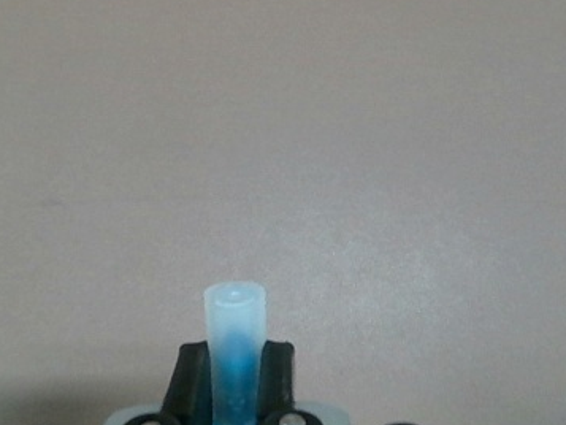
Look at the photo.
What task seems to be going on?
A gripper is holding a translucent, blue-tinted cylinder over a plain surface, perhaps to move or place it.

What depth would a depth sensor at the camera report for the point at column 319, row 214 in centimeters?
33.1

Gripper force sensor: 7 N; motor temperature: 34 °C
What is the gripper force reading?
The gripper force sensor reads 7 N.

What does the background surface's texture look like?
It looks plain and greyish with a fine, slightly grainy texture and a soft sheen.

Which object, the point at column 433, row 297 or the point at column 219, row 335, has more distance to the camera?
point at column 433, row 297

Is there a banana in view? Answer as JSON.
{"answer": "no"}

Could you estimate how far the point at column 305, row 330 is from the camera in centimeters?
31.9

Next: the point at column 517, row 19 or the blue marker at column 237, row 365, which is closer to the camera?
blue marker at column 237, row 365

